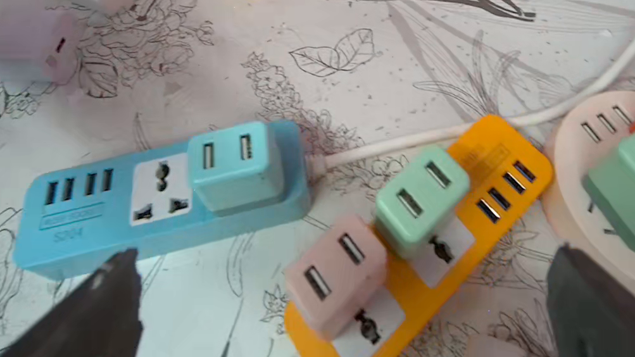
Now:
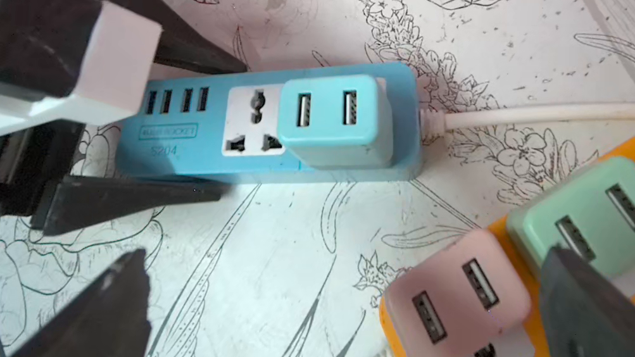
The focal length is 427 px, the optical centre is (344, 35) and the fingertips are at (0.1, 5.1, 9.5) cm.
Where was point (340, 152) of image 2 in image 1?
[240, 187]
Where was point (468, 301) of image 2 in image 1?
[343, 263]
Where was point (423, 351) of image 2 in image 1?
[315, 309]
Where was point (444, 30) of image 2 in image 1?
[319, 92]
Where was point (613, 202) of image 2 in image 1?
[431, 174]
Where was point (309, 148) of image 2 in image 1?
[213, 186]
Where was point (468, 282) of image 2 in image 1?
[343, 250]
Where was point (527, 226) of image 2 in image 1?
[380, 203]
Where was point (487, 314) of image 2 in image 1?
[357, 268]
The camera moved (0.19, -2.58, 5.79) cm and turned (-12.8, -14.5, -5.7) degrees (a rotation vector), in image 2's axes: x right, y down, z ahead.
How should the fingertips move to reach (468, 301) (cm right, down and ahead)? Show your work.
In image 1: (343, 263)
Lens distortion: small
Corrected for the turn = (343, 263) rotated by (12.8, 14.5, 5.7) degrees = (432, 160)
Disparity in y = 160 − 301 = -141 px
Pixels from centre = 160 − 35 = 125 px
Depth = (focal length × move down − pixels from centre × move ahead) / disparity = (427 × (-2.58) − 125 × 5.79) / (-141) = (-1101.66 − 723.75) / (-141) = -1825.41 / (-141) = 12.9 cm
Right of the camera ≈ 3.7 cm
Down from the camera ≈ 7.5 cm
Offset = (right, down, depth) − fingertips = (3.7, 7.5, 12.9) − (0.1, 5.1, 9.5) = (3.6, 2.4, 3.4) cm
Between the fingers? no
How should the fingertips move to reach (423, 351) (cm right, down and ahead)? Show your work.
In image 1: (315, 309)
Lens distortion: small
Corrected for the turn = (315, 309) rotated by (12.8, 14.5, 5.7) degrees = (401, 192)
Disparity in y = 192 − 351 = -159 px
Pixels from centre = 192 − 35 = 157 px
Depth = (focal length × move down − pixels from centre × move ahead) / disparity = (427 × (-2.58) − 157 × 5.79) / (-159) = (-1101.66 − 909.03) / (-159) = -2010.69 / (-159) = 12.6 cm
Right of the camera ≈ 2.3 cm
Down from the camera ≈ 8.7 cm
Offset = (right, down, depth) − fingertips = (2.3, 8.7, 12.6) − (0.1, 5.1, 9.5) = (2.2, 3.6, 3.1) cm
Between the fingers? no
